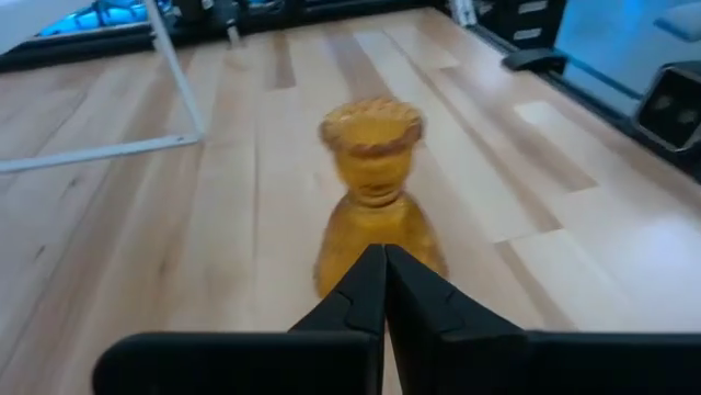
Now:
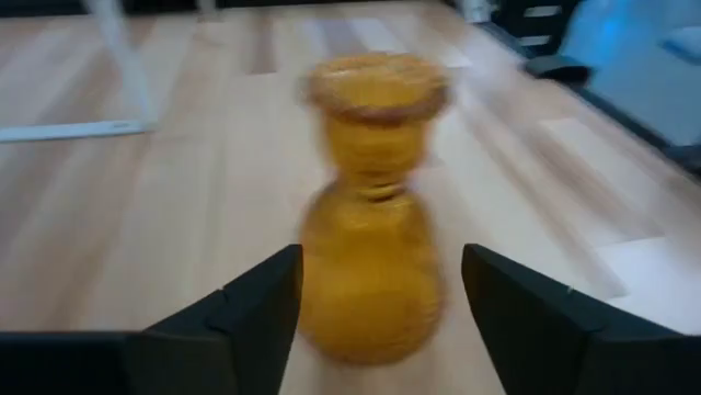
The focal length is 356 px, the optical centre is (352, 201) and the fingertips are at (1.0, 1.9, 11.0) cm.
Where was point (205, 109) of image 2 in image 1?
[242, 121]
